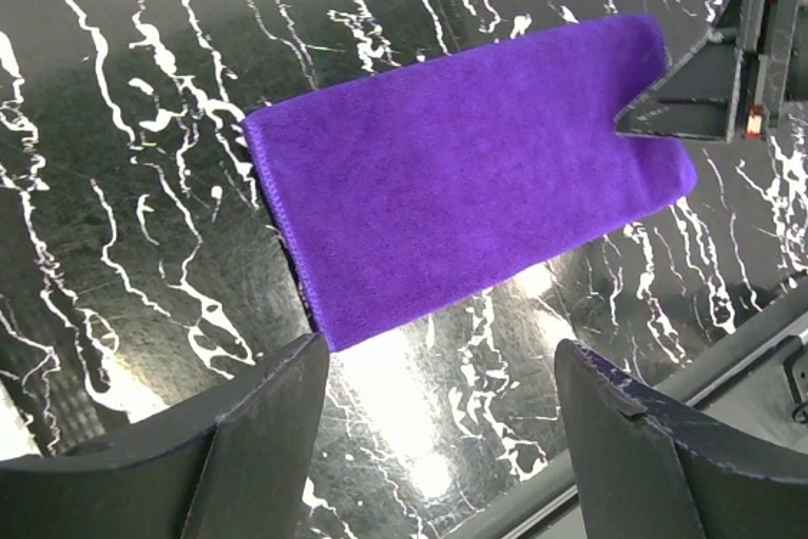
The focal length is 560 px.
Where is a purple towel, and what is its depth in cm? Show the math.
Pixel: (421, 181)
Endpoints: (444, 57), (515, 271)
Size in the image = sqrt((515 - 444)^2 + (271 - 57)^2) = 225 px
True size: about 14.4 cm
Depth = focal length * true size / size in the image = 560 * 14.4 / 225 = 35.8 cm
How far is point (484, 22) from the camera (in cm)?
38.1
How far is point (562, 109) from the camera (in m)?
0.38
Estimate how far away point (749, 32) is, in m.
0.31
